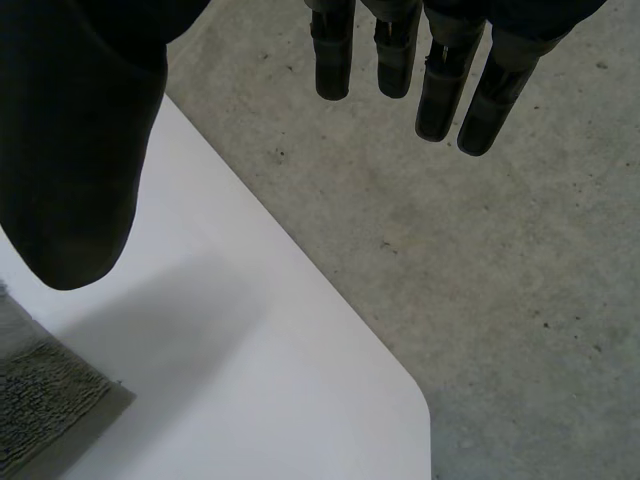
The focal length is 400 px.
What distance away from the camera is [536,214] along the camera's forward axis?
1.698 feet

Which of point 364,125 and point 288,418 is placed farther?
point 364,125

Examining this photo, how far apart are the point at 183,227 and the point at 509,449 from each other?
1.983 ft

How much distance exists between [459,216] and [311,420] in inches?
12.94

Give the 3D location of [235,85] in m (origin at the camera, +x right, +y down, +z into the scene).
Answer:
(-0.118, -0.220, 0.571)

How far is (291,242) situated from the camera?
60.5 centimetres

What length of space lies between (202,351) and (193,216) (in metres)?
0.176

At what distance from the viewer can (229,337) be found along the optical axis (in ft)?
1.262

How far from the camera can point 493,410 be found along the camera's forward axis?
61.1cm

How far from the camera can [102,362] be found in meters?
0.279

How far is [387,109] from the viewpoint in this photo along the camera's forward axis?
1.735 ft

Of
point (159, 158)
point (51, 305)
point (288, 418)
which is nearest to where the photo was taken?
point (51, 305)

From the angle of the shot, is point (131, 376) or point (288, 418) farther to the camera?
point (288, 418)

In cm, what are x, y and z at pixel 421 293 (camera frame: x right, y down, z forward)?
(15.6, 8.5, 58.7)

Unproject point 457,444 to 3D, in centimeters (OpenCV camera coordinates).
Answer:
(23.2, 34.3, 64.4)

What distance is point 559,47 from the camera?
46.1 cm

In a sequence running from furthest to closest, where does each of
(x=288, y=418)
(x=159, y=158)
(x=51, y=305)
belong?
(x=159, y=158)
(x=288, y=418)
(x=51, y=305)

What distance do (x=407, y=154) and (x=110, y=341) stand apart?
16.41 inches

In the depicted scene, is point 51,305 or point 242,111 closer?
point 51,305

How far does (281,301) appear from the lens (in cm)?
48.9

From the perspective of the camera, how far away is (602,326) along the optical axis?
1.756 ft

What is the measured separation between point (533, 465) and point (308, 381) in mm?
451

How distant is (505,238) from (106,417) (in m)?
0.498
